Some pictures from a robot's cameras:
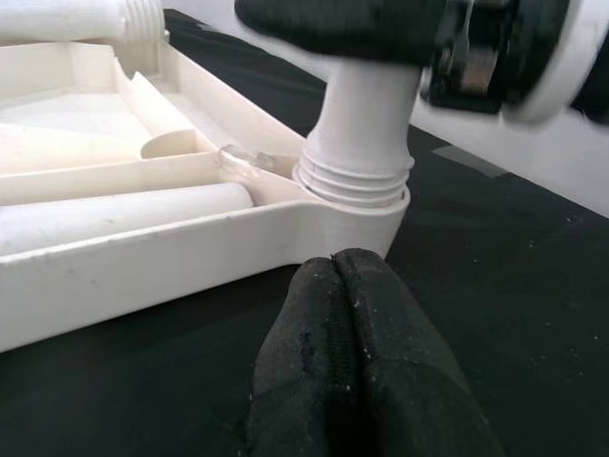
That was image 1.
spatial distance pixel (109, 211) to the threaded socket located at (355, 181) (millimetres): 100
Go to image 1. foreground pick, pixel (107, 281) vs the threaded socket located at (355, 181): pixel (107, 281)
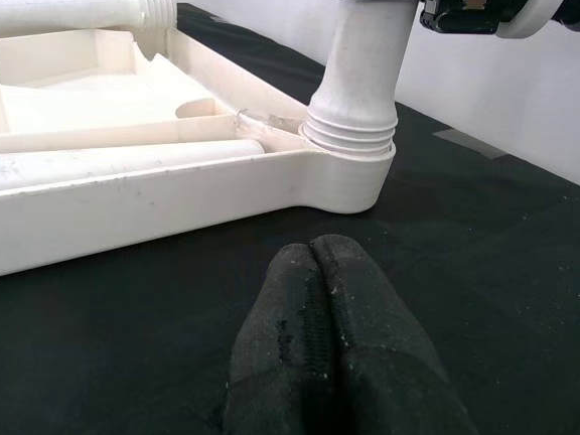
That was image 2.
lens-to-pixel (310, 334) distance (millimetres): 64
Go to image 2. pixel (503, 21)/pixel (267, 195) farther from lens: pixel (267, 195)
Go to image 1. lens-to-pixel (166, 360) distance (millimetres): 154
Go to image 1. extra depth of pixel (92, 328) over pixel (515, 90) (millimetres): 43
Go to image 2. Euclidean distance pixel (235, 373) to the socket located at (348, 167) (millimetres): 185
